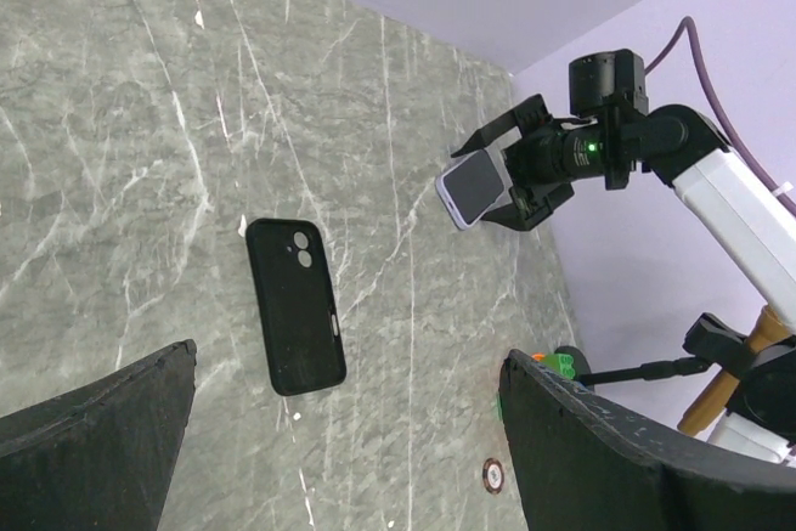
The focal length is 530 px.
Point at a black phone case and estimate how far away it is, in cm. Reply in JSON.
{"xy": [292, 286], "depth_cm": 46.1}
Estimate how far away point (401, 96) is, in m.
0.656
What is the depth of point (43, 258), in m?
0.331
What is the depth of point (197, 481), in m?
0.367
